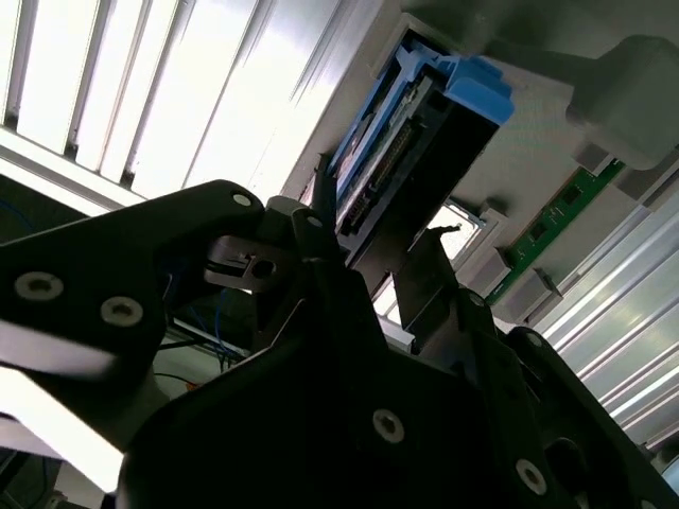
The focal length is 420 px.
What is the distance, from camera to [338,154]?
0.792ft

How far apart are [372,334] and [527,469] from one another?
0.111ft

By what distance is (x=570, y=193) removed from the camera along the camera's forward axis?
257mm

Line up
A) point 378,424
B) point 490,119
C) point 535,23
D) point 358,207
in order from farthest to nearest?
point 535,23, point 358,207, point 490,119, point 378,424

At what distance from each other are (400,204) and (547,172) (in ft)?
0.604

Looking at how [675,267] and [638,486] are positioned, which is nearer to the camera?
[638,486]

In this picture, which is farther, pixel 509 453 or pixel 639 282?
pixel 639 282

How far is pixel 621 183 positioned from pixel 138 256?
11.23 inches

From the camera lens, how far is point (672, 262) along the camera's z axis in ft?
0.977

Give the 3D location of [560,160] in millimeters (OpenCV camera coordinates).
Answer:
(138, -57, 259)

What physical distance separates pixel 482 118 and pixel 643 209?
241mm

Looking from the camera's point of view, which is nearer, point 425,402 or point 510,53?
point 425,402

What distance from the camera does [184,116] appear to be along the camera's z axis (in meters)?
0.265

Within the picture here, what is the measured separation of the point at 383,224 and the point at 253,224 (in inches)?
1.61

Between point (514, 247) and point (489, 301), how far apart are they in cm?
4.1

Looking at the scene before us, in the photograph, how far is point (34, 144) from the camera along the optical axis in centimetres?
28.0

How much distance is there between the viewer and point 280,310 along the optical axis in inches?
4.07

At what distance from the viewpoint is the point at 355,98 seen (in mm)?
248

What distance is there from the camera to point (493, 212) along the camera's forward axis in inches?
10.56

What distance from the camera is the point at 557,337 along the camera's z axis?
13.28 inches

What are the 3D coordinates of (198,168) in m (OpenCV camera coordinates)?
(-0.094, -0.057, 0.283)

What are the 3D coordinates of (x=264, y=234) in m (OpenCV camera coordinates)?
(-0.019, -0.004, 0.108)

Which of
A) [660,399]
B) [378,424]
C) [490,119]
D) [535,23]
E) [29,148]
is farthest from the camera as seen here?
[660,399]
